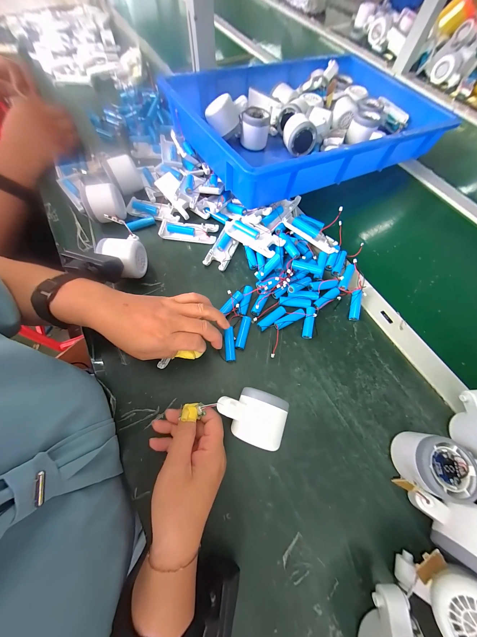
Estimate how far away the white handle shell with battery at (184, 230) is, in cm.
38.1
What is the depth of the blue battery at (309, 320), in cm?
31.6
